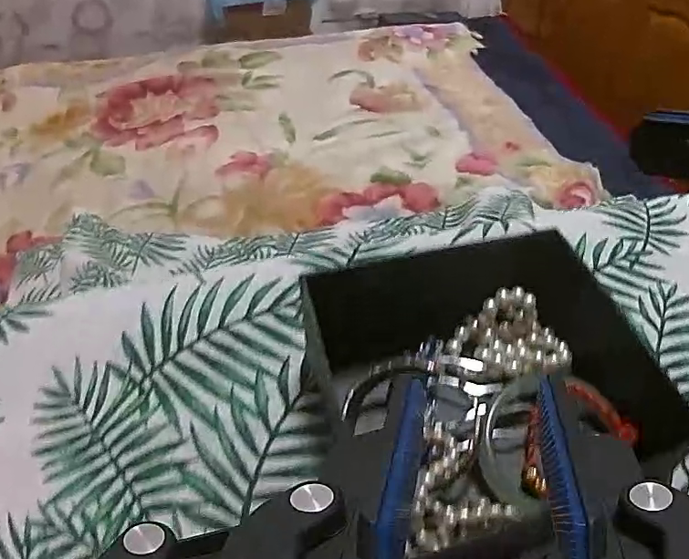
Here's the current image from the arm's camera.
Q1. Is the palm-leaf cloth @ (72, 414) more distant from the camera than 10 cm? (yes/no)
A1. Yes.

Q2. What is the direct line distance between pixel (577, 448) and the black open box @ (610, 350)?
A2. About 16.3 cm.

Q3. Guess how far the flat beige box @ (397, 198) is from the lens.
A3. I can't spot any flat beige box.

